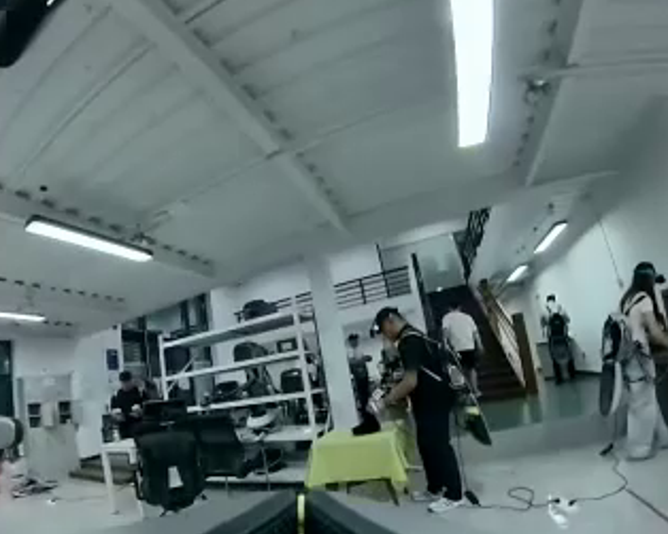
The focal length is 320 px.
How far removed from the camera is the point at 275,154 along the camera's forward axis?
2318 mm

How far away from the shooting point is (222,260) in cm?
431.1

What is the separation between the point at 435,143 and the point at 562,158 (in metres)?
1.649

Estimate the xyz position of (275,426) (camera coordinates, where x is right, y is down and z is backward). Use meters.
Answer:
(-0.672, 1.834, -3.367)

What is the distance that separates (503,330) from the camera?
4.875 metres

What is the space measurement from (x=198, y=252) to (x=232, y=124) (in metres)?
2.144

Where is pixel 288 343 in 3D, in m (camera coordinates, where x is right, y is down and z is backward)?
(-0.510, 0.847, -3.491)

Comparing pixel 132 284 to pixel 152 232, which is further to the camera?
pixel 132 284

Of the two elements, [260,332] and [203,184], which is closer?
[203,184]

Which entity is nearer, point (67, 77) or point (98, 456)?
point (67, 77)

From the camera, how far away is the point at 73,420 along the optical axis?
4334mm

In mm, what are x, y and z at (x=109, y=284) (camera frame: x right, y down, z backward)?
(-3201, 125, -4031)

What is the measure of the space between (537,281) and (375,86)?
522.6cm

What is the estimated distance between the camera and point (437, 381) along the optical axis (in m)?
2.148

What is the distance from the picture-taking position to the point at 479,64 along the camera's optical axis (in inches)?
61.46

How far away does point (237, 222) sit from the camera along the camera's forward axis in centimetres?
349.2

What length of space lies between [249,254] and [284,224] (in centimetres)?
74.0

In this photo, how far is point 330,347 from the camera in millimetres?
3544

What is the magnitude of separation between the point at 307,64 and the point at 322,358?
2.784 metres

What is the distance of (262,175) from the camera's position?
287.1 centimetres

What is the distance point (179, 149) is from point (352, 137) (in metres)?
1.335

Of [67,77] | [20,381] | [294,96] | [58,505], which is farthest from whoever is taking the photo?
[20,381]

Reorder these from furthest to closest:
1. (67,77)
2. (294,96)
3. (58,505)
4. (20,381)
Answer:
(20,381) > (58,505) > (294,96) > (67,77)
